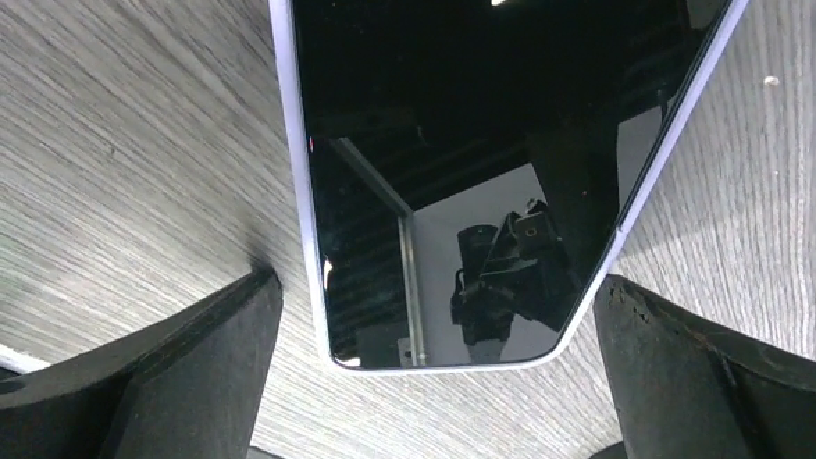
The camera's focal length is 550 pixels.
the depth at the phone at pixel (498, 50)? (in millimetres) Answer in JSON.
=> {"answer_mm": 96}
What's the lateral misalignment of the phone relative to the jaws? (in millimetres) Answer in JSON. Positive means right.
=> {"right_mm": 13}
